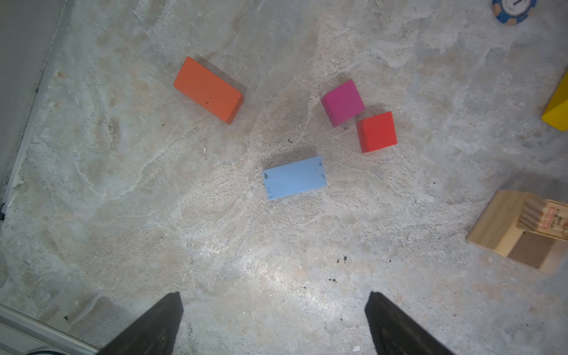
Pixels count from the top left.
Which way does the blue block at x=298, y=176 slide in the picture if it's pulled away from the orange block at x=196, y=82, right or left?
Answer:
right
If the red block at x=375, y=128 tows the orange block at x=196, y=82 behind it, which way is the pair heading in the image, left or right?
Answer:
right
